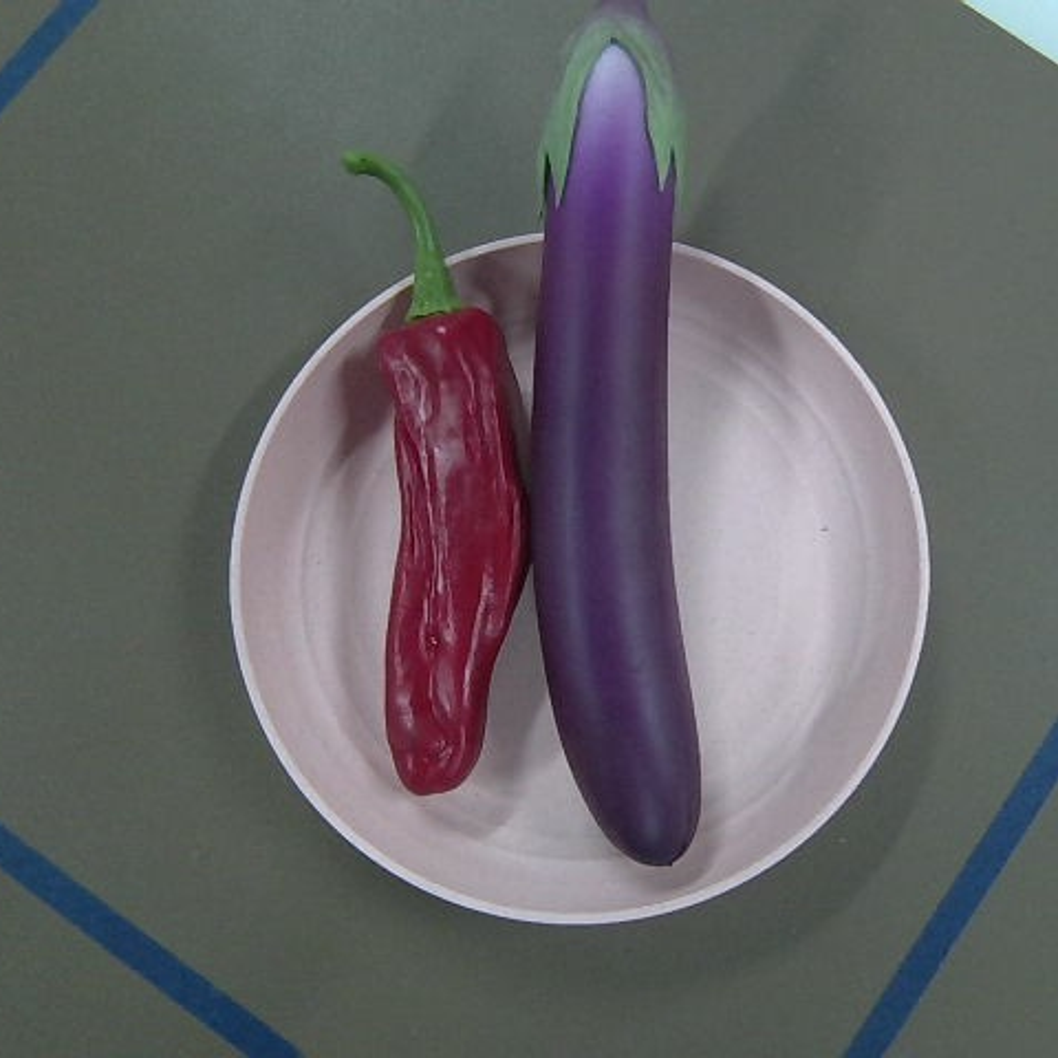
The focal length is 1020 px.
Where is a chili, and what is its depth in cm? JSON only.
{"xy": [450, 574], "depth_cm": 28.1}
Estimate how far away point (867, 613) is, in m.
0.30
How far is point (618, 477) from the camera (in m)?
0.27
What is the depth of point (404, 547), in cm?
28.3
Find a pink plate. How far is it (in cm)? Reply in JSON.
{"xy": [847, 552], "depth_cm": 31.1}
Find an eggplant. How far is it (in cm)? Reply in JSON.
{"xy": [613, 505], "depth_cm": 27.1}
